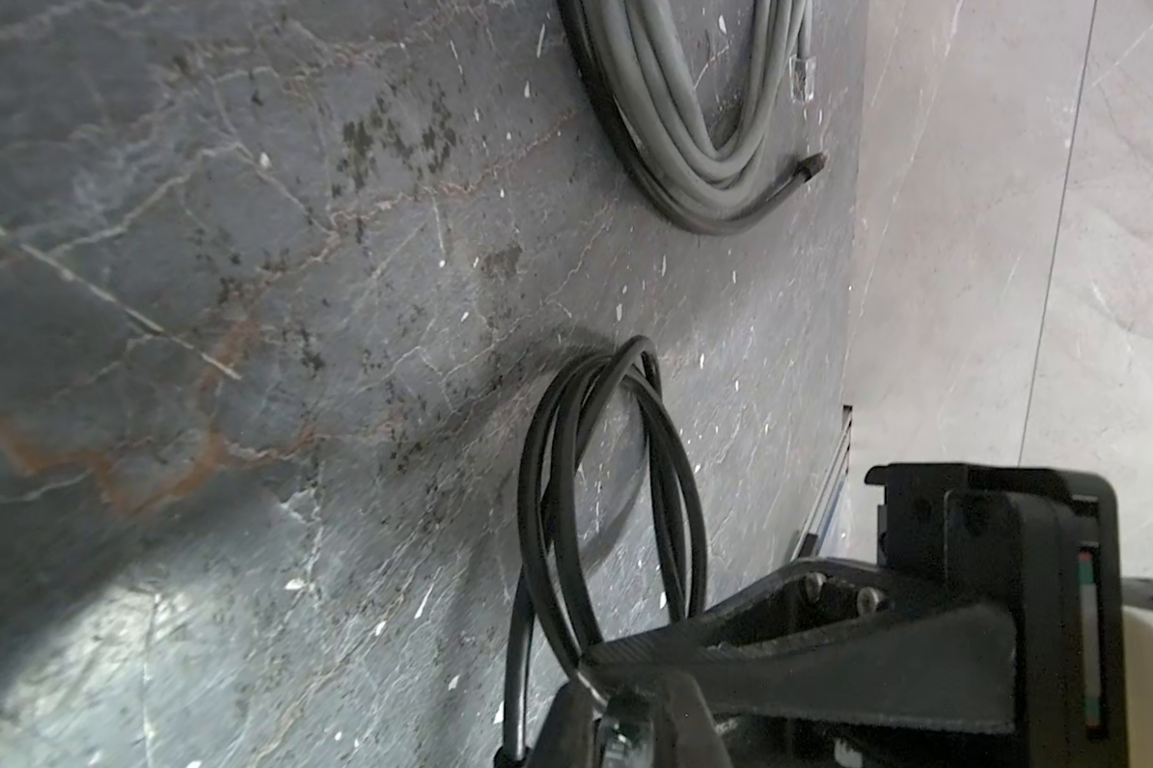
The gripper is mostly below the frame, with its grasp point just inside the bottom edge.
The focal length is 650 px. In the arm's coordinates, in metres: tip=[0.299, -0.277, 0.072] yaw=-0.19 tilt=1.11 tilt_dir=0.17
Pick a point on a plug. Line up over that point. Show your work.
Plug: pixel (622, 767)
Going straight down, the gripper lands at: (330, 618)
Gap right in the image ≈ -0.012 m (measured in the arm's xy plane; from this camera angle, the point appears right of the landing spot)
Gap up in the image ≈ 0.006 m (measured in the arm's xy plane; from this camera angle, the point appears below the landing spot)
Image right, in the arm's axes = (cos(yaw), sin(yaw)) = (cos(-0.19), sin(-0.19)) = (0.982, -0.189)
Image up, in the arm's axes = (-sin(yaw), cos(yaw)) = (0.189, 0.982)
Move = gap right × image right + gap up × image up = -0.012 × (0.982, -0.189) + 0.006 × (0.189, 0.982) = (-0.011, 0.008) m
Goal = tip + move = (0.299, -0.277) + (-0.011, 0.008) = (0.288, -0.269) m
Distance to move = √((-0.011)² + 0.008²) = 0.014 m
Already lined up (within 0.02 m)? 0.014 < 0.02, so yes
